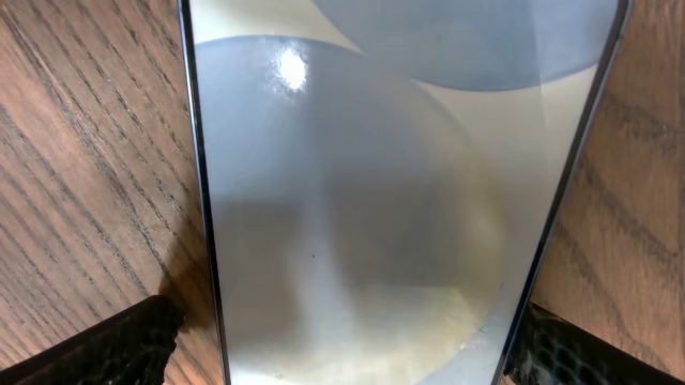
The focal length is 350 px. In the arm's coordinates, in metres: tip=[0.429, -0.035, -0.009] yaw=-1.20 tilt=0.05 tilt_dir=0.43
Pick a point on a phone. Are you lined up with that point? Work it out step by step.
Phone: at (391, 113)
Going straight down, the gripper lands at: (340, 315)
Gap right in the picture ≈ 0.011 m
Gap up in the picture ≈ 0.055 m
Picture right, in the arm's axes = (cos(yaw), sin(yaw)) = (cos(-1.20), sin(-1.20)) = (0.362, -0.932)
Picture up, in the arm's axes = (-sin(yaw), cos(yaw)) = (0.932, 0.362)
Move = gap right · picture right + gap up · picture up = 0.011 · (0.362, -0.932) + 0.055 · (0.932, 0.362) = (0.055, 0.010) m
Goal = tip + move = (0.429, -0.035) + (0.055, 0.010) = (0.484, -0.025) m
Distance to move = √(0.055² + 0.010²) = 0.056 m
Lined up (within 0.02 m)? 0.056 ≥ 0.02, so no
